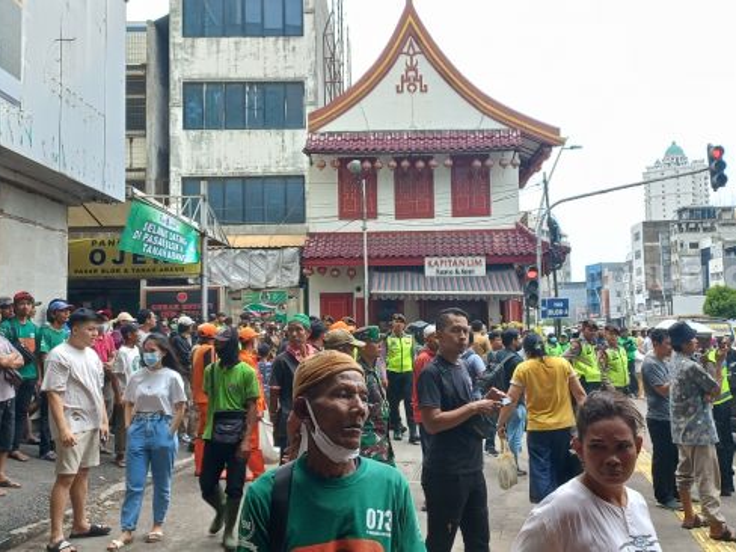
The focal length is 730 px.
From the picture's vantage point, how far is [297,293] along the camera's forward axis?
79.4ft

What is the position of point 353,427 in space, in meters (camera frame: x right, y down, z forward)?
(-0.04, 0.47, 2.26)

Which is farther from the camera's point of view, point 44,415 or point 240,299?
point 240,299

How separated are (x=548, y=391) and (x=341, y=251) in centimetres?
1658

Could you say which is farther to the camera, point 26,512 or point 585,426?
point 26,512

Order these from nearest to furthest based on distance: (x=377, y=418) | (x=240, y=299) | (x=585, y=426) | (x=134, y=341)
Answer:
(x=585, y=426)
(x=377, y=418)
(x=134, y=341)
(x=240, y=299)

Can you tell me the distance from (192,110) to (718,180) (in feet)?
61.7

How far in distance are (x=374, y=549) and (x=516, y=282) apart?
2061 cm

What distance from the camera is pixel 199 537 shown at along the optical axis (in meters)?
6.35

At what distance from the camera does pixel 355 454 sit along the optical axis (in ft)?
7.41

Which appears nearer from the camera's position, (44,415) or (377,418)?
(377,418)

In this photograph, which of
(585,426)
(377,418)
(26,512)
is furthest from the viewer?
(26,512)

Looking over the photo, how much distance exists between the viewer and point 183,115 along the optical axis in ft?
89.6

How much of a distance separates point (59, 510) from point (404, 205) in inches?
739

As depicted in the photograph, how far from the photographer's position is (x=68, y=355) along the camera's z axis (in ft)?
19.1

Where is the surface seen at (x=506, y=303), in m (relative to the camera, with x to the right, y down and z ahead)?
(4.36, 0.88, 23.14)

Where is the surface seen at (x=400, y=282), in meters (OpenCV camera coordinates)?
(0.99, 0.21, 22.28)

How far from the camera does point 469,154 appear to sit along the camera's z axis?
76.4 feet

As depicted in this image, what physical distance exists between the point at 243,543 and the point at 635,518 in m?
1.39

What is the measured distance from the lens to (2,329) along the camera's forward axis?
8372mm

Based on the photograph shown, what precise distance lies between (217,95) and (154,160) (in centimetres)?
344

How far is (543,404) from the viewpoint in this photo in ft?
21.1

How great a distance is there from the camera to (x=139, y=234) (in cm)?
1143
